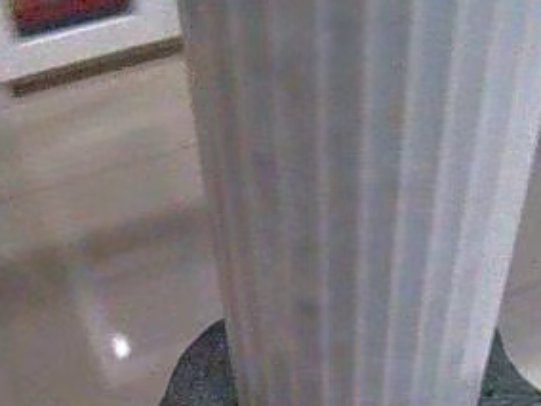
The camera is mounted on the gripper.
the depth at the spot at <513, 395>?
~3 inches
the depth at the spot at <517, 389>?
~3 inches
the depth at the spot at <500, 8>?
~2 inches
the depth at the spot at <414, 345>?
~2 inches
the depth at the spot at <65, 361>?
~38 inches
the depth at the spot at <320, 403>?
~2 inches
